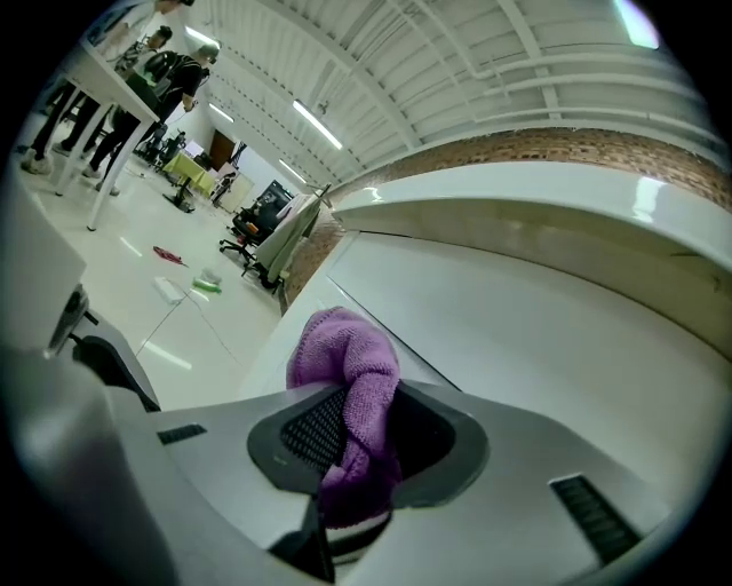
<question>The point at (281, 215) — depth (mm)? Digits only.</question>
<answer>2327</answer>
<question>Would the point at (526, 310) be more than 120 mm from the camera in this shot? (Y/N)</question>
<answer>N</answer>
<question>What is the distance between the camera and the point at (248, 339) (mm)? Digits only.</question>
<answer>980</answer>
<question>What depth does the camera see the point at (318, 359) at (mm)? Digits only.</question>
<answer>105</answer>
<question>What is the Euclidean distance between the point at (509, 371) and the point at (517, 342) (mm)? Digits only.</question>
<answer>16</answer>
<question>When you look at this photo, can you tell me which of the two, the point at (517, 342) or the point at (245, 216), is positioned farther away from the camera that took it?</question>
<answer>point at (245, 216)</answer>
